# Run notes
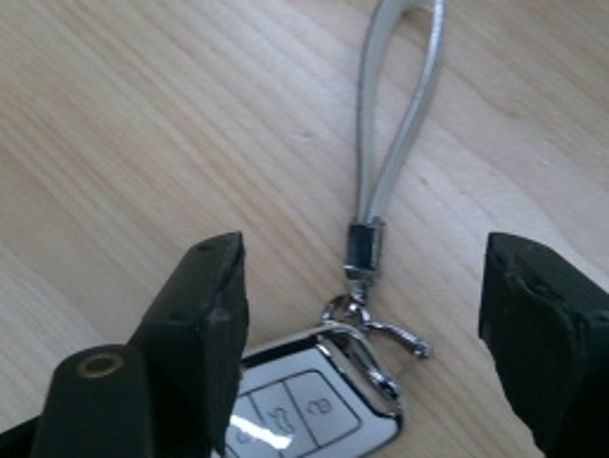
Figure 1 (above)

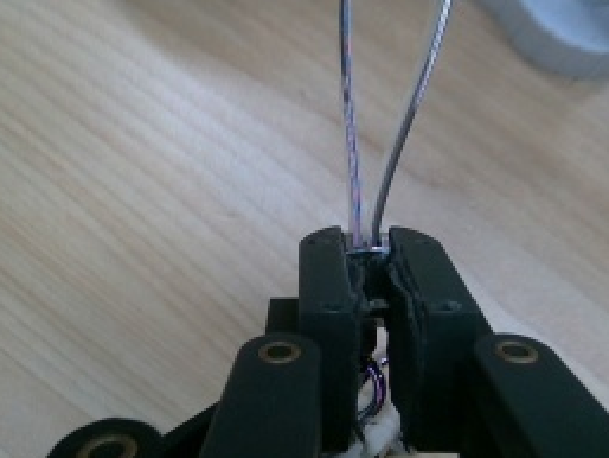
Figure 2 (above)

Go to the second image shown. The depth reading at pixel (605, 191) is 6 inches.
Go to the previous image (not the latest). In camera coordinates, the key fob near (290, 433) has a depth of 5 inches.
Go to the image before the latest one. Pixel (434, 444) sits 6 inches from the camera.
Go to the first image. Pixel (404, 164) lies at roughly 6 inches from the camera.
